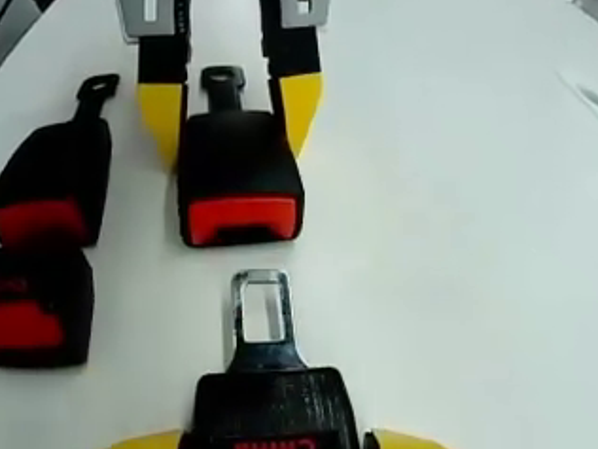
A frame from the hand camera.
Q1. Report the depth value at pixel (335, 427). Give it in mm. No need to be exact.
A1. about 108 mm

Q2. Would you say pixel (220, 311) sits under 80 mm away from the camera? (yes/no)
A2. no

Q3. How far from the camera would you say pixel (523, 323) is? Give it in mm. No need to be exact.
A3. about 177 mm

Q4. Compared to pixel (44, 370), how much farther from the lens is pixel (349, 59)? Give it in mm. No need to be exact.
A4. about 189 mm

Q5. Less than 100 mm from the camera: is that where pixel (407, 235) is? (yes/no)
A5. no

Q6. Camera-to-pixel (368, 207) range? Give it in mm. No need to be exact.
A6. about 211 mm

